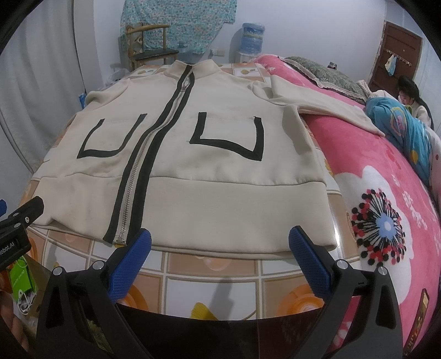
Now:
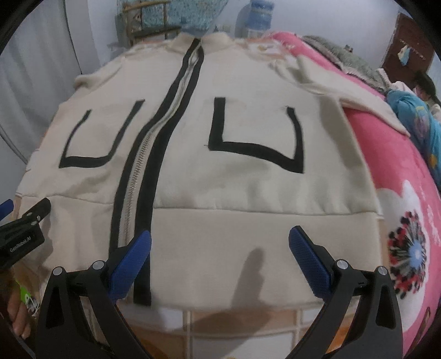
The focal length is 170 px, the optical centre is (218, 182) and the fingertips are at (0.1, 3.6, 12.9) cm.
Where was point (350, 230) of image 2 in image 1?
[299, 196]
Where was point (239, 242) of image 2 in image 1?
[206, 200]
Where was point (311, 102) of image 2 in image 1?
[276, 112]
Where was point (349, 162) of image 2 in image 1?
[300, 150]
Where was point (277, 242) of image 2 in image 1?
[235, 202]
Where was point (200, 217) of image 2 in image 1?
[180, 184]
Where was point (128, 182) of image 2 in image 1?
[133, 165]
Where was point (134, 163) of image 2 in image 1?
[137, 154]
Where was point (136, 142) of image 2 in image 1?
[139, 141]
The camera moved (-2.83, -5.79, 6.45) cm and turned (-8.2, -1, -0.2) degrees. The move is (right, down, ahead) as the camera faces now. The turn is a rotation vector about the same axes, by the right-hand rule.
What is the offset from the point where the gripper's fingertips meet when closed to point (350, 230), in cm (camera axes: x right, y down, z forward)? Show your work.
In image 1: (299, 196)
Lens distortion: too large to triangulate
Estimated depth ≈ 13.6 cm
Right of the camera ≈ 14.1 cm
Down from the camera ≈ 5.2 cm
Offset = (right, down, depth) − fingertips = (14.1, 5.2, 13.6) − (0.1, 3.6, 12.9) = (14.0, 1.6, 0.7) cm
Between the fingers? no
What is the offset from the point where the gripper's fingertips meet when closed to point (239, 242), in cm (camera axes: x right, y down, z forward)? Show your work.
In image 1: (206, 200)
Lens distortion: small
Without the rotation = (206, 200) rotated by (8.2, 1, 0.2) degrees = (209, 176)
Disparity in y = 176 − 242 = -66 px
Pixels from centre = 176 − 182 = -6 px
Depth = (focal length × move down − pixels from centre × move ahead) / disparity = (170 × (-5.79) − (-6) × 6.45) / (-66) = (-984.3 − (-38.7)) / (-66) = -945.6 / (-66) = 14.3 cm
Right of the camera ≈ 1.8 cm
Down from the camera ≈ 5.3 cm
Offset = (right, down, depth) − fingertips = (1.8, 5.3, 14.3) − (0.1, 3.6, 12.9) = (1.7, 1.7, 1.4) cm
Between the fingers? no
